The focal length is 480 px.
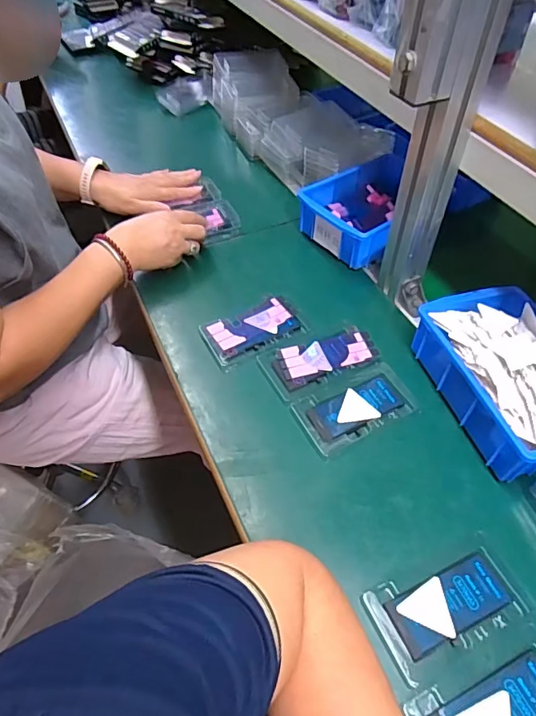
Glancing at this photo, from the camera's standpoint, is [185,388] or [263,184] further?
[263,184]

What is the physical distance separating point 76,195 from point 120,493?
711mm

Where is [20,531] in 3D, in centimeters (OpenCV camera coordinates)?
(-38.6, 27.0, 74.4)

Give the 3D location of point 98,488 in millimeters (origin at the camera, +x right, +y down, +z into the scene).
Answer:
(-394, 304, 1109)

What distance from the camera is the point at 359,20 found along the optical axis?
613mm

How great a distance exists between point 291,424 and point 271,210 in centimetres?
39.9

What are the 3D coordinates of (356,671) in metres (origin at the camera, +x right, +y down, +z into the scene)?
(0.059, 0.207, 0.316)

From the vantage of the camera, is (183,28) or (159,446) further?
(183,28)

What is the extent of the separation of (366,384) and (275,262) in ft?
0.782

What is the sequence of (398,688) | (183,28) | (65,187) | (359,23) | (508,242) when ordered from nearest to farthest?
(398,688), (359,23), (65,187), (508,242), (183,28)

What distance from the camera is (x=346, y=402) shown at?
0.518m

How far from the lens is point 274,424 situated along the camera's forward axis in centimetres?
50.7

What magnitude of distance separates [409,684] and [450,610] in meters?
0.065

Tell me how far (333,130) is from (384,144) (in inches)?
3.43

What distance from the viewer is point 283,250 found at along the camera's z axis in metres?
0.687

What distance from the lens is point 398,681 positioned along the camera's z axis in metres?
0.364

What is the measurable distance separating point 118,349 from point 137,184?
10.40 inches

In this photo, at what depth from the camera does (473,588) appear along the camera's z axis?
1.317ft

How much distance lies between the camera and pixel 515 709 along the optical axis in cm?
34.9

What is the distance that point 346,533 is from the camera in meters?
0.439

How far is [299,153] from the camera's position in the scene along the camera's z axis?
0.741 meters

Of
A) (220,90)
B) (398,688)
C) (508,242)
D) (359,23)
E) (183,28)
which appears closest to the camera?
(398,688)
